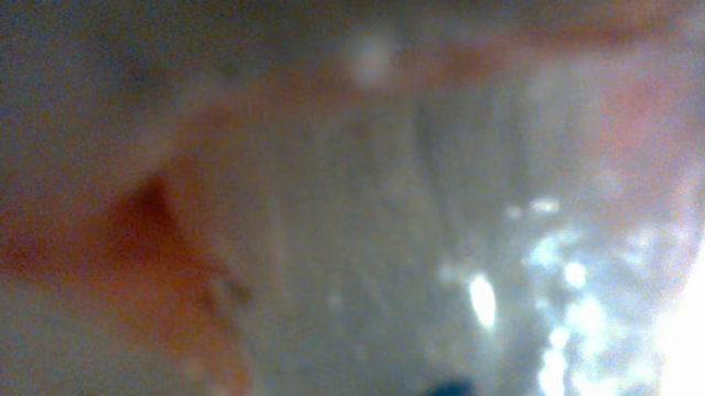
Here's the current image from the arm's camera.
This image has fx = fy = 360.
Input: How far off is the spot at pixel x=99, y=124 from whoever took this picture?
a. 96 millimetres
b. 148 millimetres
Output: b
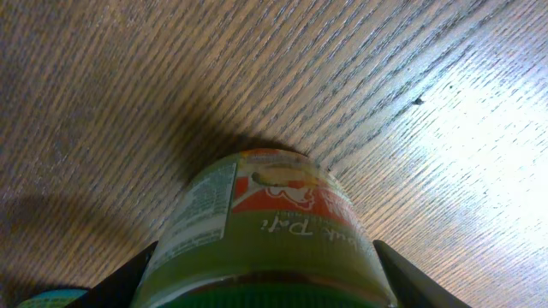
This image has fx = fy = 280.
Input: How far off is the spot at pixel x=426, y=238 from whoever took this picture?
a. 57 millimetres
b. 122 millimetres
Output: b
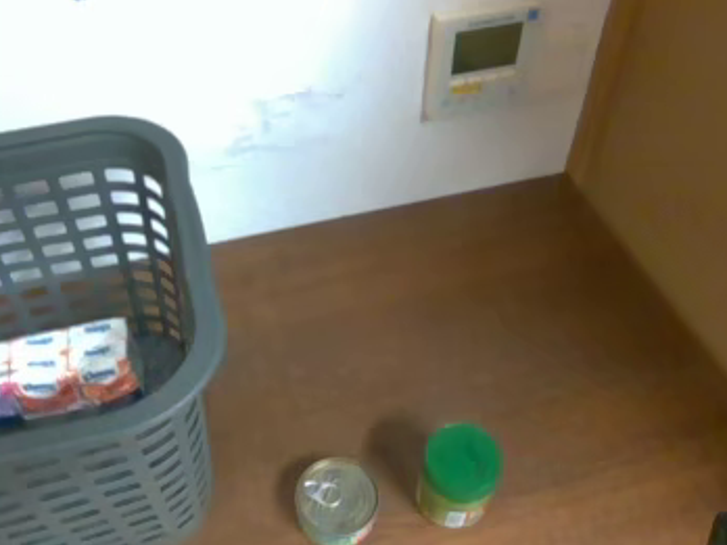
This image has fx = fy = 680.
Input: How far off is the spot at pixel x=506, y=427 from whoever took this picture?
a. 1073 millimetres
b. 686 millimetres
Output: b
